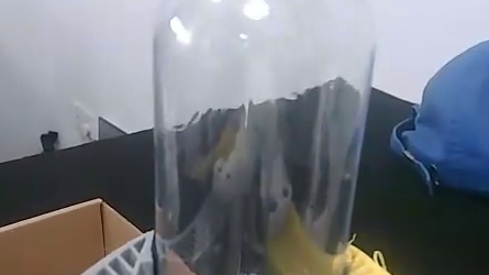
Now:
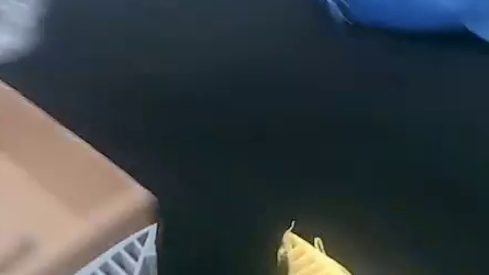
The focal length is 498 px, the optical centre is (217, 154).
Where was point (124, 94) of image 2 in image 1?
hidden
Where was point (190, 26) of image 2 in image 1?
hidden
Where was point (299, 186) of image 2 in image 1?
out of view
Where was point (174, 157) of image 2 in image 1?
out of view
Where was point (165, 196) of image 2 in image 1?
out of view
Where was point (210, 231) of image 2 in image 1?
out of view
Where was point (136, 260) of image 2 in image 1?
on the gripper
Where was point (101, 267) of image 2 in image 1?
on the gripper
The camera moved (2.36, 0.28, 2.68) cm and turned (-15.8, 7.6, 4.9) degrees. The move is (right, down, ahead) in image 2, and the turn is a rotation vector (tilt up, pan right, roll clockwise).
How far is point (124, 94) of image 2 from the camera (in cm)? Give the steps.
Same point in image 1: hidden, so can't triangulate
Estimated depth ~ 35.3 cm
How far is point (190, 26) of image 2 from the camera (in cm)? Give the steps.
Same point in image 1: hidden, so can't triangulate
Estimated depth ~ 43.9 cm
